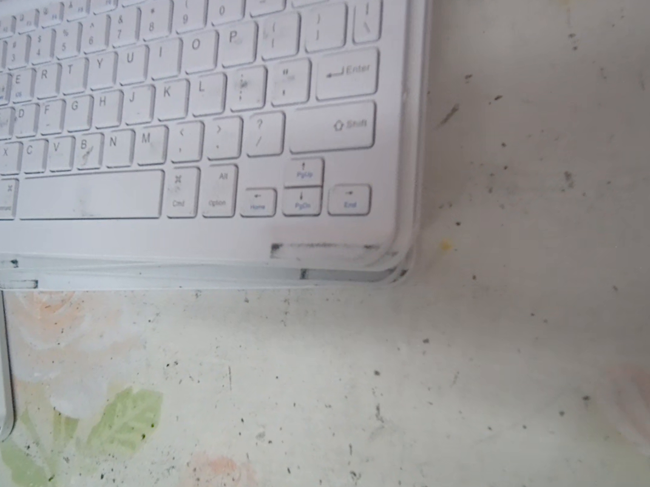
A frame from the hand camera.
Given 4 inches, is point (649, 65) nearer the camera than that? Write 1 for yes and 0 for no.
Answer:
0
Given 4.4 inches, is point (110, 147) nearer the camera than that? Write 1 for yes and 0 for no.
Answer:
0
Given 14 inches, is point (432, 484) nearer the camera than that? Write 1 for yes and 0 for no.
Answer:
1
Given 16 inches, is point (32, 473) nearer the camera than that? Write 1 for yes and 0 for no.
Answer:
1
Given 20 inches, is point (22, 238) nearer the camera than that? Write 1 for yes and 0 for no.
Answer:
1
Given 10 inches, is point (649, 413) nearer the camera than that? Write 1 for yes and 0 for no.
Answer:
1
